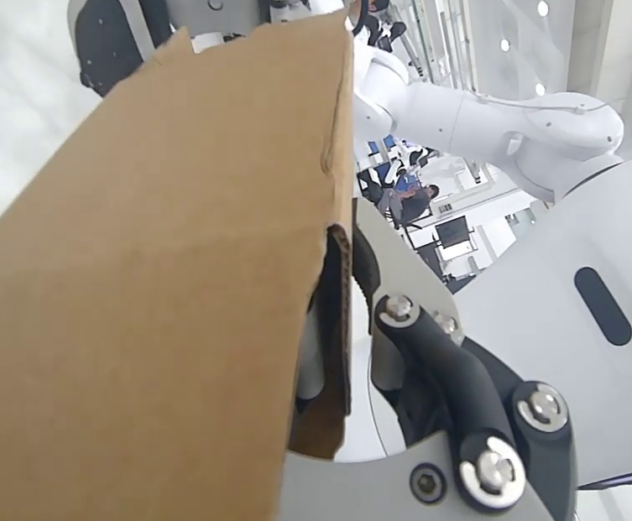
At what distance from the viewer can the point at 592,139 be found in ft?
1.360

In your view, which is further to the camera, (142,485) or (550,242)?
(550,242)

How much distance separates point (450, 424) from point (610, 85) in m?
6.946

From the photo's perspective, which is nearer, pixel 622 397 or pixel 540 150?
pixel 622 397

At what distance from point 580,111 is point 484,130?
0.109 m

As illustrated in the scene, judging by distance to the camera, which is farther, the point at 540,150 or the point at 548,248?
the point at 540,150

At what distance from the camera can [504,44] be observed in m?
5.609

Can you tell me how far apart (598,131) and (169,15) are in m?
0.451

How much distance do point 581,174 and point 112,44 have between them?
477 mm

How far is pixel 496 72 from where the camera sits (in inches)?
232.86

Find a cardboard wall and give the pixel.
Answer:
(133, 278)

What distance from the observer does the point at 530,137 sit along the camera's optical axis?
45.2 cm

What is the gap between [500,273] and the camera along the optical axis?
0.416 m

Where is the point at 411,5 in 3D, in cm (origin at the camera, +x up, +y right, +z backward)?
(368.6, 137.3, -525.3)

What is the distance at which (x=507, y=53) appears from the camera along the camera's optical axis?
5.684 m

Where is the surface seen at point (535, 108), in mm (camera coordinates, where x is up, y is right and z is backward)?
(182, 266, -447)

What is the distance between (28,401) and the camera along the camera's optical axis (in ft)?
0.228

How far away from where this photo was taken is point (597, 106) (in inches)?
16.80
